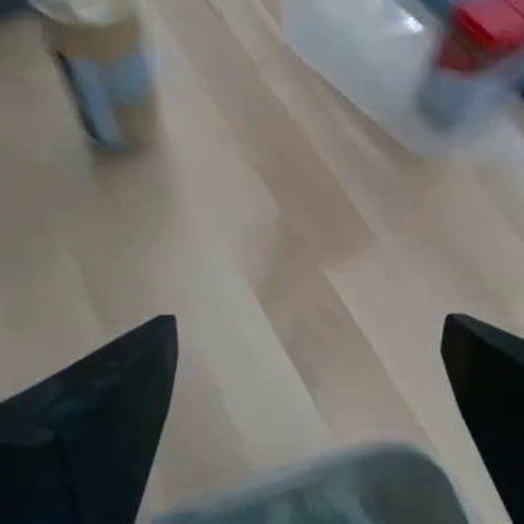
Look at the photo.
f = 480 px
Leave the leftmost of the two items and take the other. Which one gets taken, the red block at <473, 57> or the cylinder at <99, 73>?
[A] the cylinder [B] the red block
B

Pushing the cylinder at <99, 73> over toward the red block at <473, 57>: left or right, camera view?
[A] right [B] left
A

